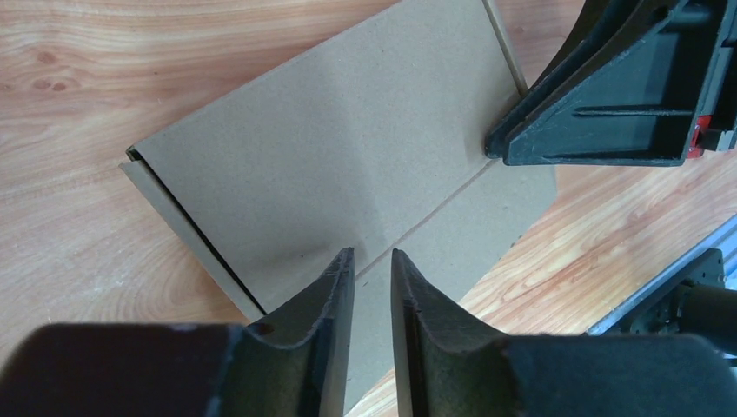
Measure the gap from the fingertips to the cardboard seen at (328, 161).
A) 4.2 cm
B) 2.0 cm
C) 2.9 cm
A

